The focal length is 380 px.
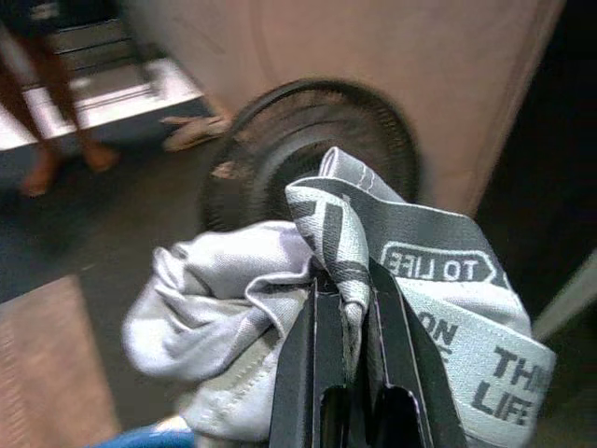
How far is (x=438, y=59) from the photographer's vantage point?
521 mm

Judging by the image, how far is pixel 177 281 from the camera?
0.145m

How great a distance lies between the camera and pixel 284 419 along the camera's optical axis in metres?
0.065

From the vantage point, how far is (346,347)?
0.076 metres

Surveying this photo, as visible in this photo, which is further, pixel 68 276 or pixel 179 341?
pixel 68 276

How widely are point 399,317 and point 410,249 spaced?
54 millimetres

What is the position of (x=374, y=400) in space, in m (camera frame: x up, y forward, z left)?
(-0.034, 0.073, -0.014)

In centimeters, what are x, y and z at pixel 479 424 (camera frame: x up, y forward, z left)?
(-5.5, 10.5, -4.9)

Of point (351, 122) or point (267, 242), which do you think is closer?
point (267, 242)

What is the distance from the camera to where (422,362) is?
0.236ft

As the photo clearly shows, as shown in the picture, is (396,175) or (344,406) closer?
(344,406)

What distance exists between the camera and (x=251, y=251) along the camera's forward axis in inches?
5.10

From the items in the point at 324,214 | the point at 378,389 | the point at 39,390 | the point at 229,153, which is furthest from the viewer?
the point at 39,390

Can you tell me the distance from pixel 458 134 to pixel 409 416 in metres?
0.547

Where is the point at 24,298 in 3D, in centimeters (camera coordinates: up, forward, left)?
(-19.0, 97.9, 71.5)

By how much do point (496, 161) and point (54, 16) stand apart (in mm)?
1207

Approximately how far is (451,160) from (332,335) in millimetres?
563

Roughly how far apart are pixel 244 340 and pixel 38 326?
1.051m

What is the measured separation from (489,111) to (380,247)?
0.449 m

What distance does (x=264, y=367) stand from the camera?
105 mm

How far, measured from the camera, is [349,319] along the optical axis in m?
0.081

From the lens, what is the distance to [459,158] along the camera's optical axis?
56.5 cm

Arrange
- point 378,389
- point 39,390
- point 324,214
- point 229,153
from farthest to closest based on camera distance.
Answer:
point 39,390 > point 229,153 > point 324,214 > point 378,389
